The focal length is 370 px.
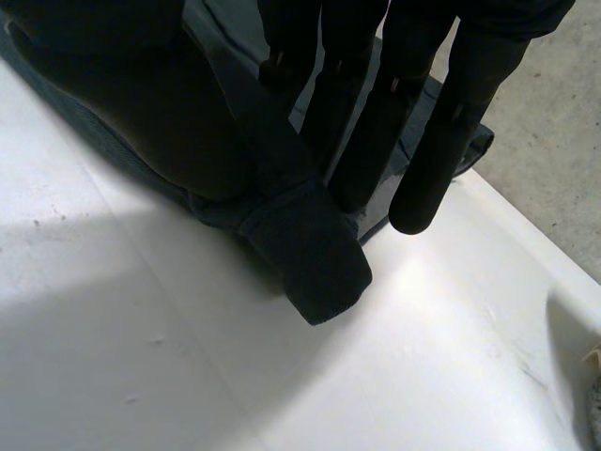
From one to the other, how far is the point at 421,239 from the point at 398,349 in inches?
4.20

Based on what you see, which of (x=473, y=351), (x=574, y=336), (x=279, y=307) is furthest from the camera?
(x=574, y=336)

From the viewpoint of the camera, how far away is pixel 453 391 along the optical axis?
0.503ft

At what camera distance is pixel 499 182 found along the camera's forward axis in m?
0.54

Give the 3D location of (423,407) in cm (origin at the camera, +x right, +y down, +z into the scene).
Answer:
(4.7, 6.9, 13.7)

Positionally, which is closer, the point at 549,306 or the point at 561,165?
the point at 549,306

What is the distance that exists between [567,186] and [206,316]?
54.7 centimetres

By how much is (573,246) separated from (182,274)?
0.56 m

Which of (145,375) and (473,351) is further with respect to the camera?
(473,351)

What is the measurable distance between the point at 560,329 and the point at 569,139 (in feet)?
1.06

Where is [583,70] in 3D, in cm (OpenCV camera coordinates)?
(36.0, -19.0, 46.0)

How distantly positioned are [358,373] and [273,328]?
3.5 cm

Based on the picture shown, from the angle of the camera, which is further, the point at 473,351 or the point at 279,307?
the point at 473,351

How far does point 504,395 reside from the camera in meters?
0.17

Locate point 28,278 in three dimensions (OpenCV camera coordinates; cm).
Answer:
(-6.7, 1.4, 9.2)

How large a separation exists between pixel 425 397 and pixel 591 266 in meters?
0.49

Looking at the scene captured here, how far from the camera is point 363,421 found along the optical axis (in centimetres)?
11.9

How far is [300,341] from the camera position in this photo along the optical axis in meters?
0.13

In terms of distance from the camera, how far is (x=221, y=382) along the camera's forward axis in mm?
101

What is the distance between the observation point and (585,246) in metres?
0.49

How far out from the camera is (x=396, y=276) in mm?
192

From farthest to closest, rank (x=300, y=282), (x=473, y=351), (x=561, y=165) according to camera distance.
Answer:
(x=561, y=165) → (x=473, y=351) → (x=300, y=282)

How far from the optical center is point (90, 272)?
0.10 metres
